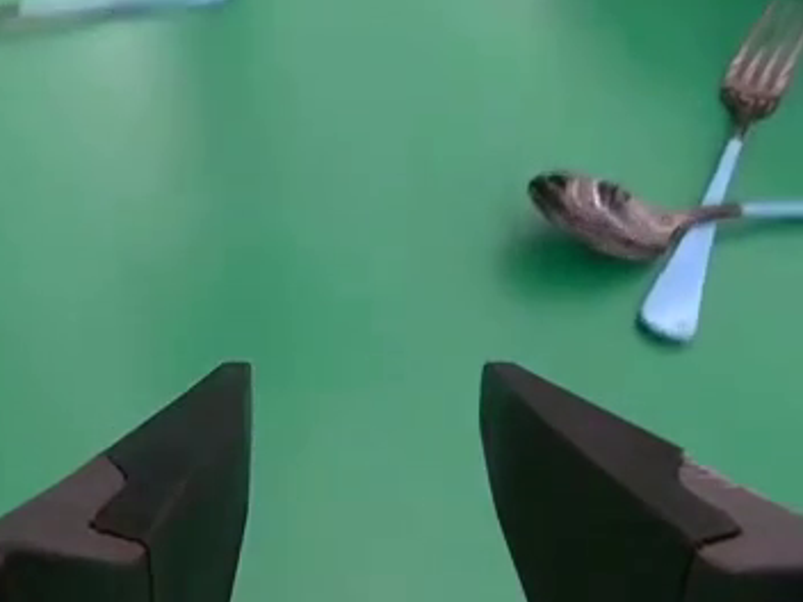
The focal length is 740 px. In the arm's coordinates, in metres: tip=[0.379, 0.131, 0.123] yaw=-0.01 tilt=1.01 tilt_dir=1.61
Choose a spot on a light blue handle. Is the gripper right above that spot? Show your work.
Light blue handle: pixel (674, 297)
Where the gripper would land: (370, 594)
Offset right in the image ≈ 0.116 m
Offset up in the image ≈ 0.100 m
Image right, in the arm's axes = (cos(yaw), sin(yaw)) = (cos(-0.01), sin(-0.01)) = (1.000, -0.010)
Image up, in the arm's axes = (-sin(yaw), cos(yaw)) = (0.010, 1.000)
Move = offset right × image right + offset up × image up = 0.116 × (1.000, -0.010) + 0.100 × (0.010, 1.000) = (0.117, 0.099) m
Target = tip + move = (0.379, 0.131) + (0.117, 0.099) = (0.496, 0.230) m
Length of the move = √(0.117² + 0.099²) = 0.153 m
Lined up (within 0.02 m)? 0.153 ≥ 0.02, so no
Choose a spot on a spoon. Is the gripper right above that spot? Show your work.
Spoon: pixel (587, 206)
Where the gripper would land: (370, 594)
Offset right in the image ≈ 0.085 m
Offset up in the image ≈ 0.125 m
Image right, in the arm's axes = (cos(yaw), sin(yaw)) = (cos(-0.01), sin(-0.01)) = (1.000, -0.010)
Image up, in the arm's axes = (-sin(yaw), cos(yaw)) = (0.010, 1.000)
Move = offset right × image right + offset up × image up = 0.085 × (1.000, -0.010) + 0.125 × (0.010, 1.000) = (0.086, 0.124) m
Target = tip + move = (0.379, 0.131) + (0.086, 0.124) = (0.465, 0.255) m
Length of the move = √(0.086² + 0.124²) = 0.151 m
Lined up (within 0.02 m)? 0.151 ≥ 0.02, so no
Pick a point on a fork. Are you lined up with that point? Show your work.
Fork: pixel (760, 71)
Where the gripper would land: (370, 594)
Offset right in the image ≈ 0.196 m
Offset up in the image ≈ 0.228 m
Image right, in the arm's axes = (cos(yaw), sin(yaw)) = (cos(-0.01), sin(-0.01)) = (1.000, -0.010)
Image up, in the arm's axes = (-sin(yaw), cos(yaw)) = (0.010, 1.000)
Move = offset right × image right + offset up × image up = 0.196 × (1.000, -0.010) + 0.228 × (0.010, 1.000) = (0.198, 0.226) m
Target = tip + move = (0.379, 0.131) + (0.198, 0.226) = (0.577, 0.357) m
Length of the move = √(0.198² + 0.226²) = 0.300 m
Lined up (within 0.02 m)? 0.300 ≥ 0.02, so no
